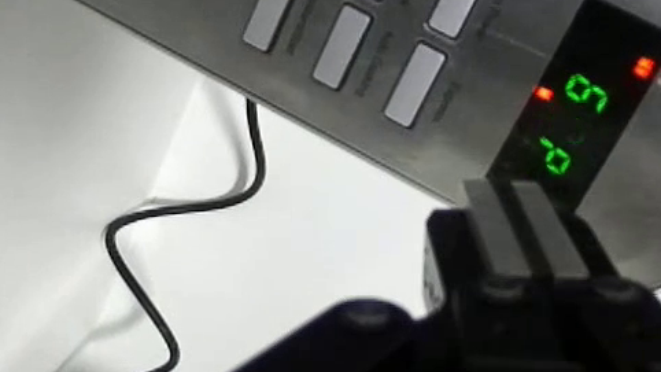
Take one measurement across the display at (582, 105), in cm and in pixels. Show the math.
Actual size ≈ 2.4 cm
Edge pixels: (539, 81), (624, 128)
Size in the image = √((624 − 539)² + (128 − 81)²) = 97 px
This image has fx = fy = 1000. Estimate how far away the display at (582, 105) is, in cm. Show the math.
Distance = focal length × actual size ÷ size in the image = 1000 × 2.4 ÷ 97 = 24.7 cm
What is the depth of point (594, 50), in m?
0.243
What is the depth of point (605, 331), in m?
0.123
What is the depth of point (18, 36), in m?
0.438
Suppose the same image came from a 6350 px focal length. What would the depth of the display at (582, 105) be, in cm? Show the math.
Distance = focal length × actual size ÷ size in the image = 6350 × 2.4 ÷ 97 = 157.1 cm
